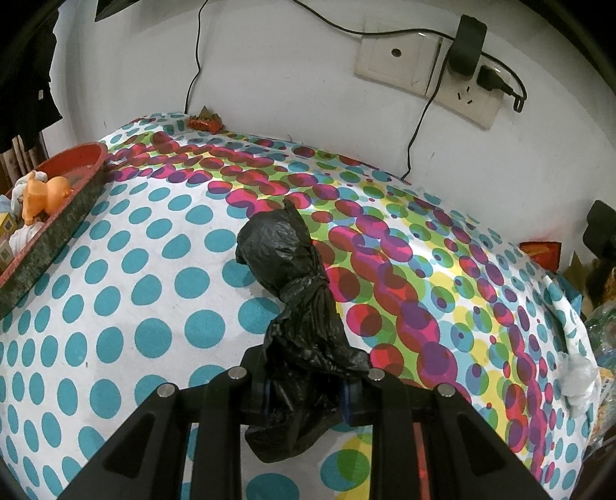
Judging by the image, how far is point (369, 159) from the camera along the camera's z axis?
0.914ft

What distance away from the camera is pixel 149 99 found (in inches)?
12.95

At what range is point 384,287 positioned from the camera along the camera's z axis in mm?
161

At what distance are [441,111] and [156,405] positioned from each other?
12.91 inches

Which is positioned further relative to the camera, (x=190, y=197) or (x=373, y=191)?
(x=373, y=191)

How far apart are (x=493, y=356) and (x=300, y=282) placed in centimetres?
16.3

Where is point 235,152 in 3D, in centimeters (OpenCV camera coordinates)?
(-8.6, -14.5, 26.8)

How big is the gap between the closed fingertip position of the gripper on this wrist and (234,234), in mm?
94

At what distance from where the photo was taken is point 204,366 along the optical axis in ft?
0.362

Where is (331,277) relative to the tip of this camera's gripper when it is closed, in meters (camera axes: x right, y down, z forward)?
(0.018, -0.028, 0.031)

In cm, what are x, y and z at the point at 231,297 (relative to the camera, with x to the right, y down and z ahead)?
(-4.5, 1.9, 14.1)

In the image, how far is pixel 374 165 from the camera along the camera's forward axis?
0.281m

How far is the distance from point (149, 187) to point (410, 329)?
0.274 meters

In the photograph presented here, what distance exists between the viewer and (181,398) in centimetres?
6.4

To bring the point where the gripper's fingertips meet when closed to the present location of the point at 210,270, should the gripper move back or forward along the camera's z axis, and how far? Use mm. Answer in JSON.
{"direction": "forward", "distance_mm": 21}

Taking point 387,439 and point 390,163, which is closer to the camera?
point 387,439

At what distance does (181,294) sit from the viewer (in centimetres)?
13.5

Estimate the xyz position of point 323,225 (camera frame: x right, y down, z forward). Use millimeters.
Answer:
(16, -33, 194)

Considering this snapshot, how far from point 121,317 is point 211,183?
6.09 inches

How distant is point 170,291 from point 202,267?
2.8 centimetres

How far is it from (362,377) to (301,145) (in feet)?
0.987

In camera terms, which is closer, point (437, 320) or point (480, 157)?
point (437, 320)

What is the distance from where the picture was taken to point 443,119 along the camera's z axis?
0.197 m

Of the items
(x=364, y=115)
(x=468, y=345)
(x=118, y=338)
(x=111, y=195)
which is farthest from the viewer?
(x=364, y=115)

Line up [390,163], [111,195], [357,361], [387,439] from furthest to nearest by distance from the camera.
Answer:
[390,163] → [111,195] → [357,361] → [387,439]

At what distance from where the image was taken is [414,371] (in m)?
0.122

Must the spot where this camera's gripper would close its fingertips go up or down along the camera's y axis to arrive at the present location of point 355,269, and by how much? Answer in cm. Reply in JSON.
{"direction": "up", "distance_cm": 3.4}
